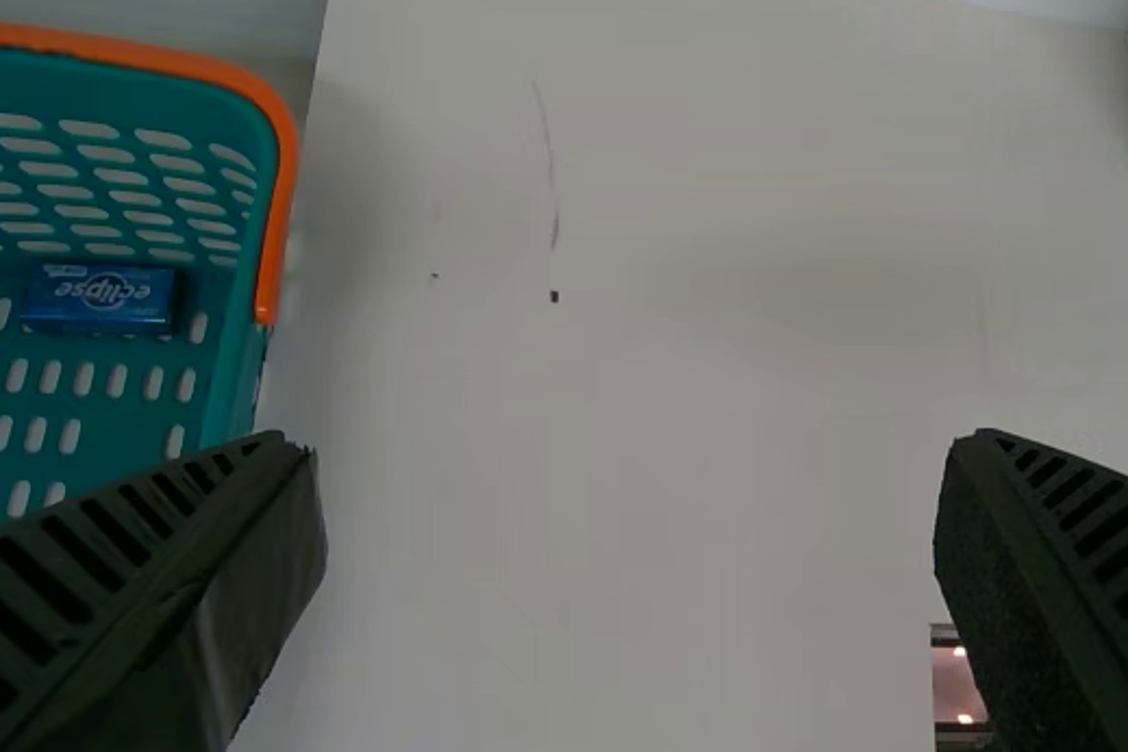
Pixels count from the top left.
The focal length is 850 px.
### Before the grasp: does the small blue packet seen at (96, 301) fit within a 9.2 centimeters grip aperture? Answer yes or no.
Yes

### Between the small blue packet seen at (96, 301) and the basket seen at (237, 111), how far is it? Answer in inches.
8.1 inches

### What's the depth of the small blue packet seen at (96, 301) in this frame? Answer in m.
0.492 meters

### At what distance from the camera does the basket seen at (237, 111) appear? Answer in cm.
37.0 centimeters

